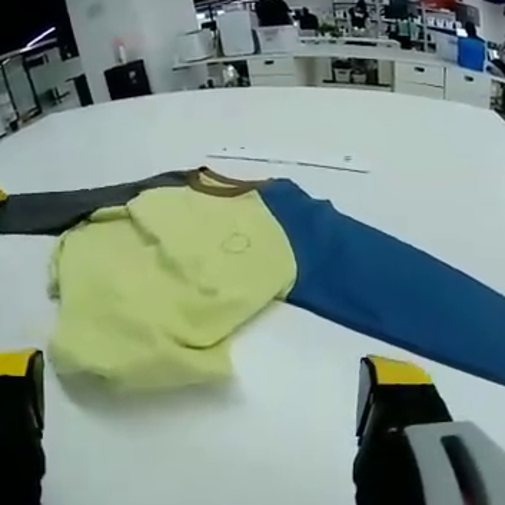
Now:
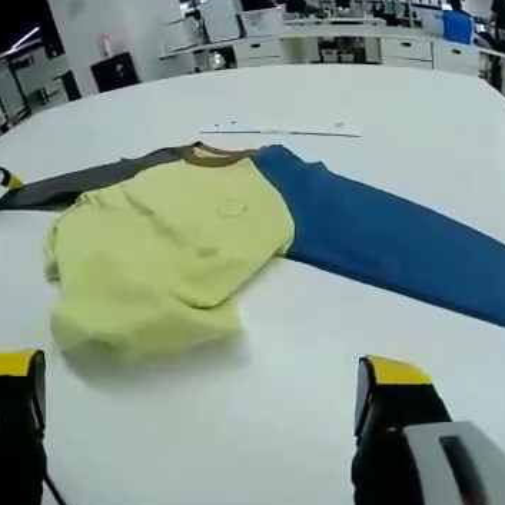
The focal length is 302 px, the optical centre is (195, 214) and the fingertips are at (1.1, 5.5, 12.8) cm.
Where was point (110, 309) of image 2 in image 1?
[107, 341]
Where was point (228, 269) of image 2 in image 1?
[227, 309]
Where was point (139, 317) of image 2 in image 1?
[134, 354]
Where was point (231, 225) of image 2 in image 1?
[233, 261]
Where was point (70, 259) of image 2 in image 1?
[72, 285]
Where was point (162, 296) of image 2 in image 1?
[158, 337]
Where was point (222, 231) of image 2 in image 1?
[224, 267]
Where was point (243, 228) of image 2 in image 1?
[246, 266]
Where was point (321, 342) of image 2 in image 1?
[317, 384]
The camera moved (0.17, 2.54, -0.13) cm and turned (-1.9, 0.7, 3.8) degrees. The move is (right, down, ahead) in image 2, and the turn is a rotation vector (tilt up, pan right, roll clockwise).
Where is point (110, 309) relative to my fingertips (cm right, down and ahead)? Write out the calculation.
Same point in image 1: (107, 341)
Lens distortion: too large to triangulate
Depth by eye ≈ 20.1 cm
Right of the camera ≈ -6.0 cm
Down from the camera ≈ 6.8 cm
Offset = (right, down, depth) - fingertips = (-6.0, 6.8, 20.1) - (1.1, 5.5, 12.8) = (-7.1, 1.3, 7.3) cm
If I closed now, would that point be between the fingertips? no
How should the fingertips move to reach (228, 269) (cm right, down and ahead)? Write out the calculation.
Same point in image 1: (227, 309)
Lens distortion: too large to triangulate
Depth by eye ≈ 26.0 cm
Right of the camera = (x - centre x) × depth / focal length = (228 - 195) × 26.0 / 302 = 2.8 cm
Down from the camera = (y - centre y) × depth / focal length = (269 - 214) × 26.0 / 302 = 4.7 cm
Offset = (right, down, depth) - fingertips = (2.8, 4.7, 26.0) - (1.1, 5.5, 12.8) = (1.7, -0.8, 13.2) cm
If I closed now, would that point be between the fingertips? no
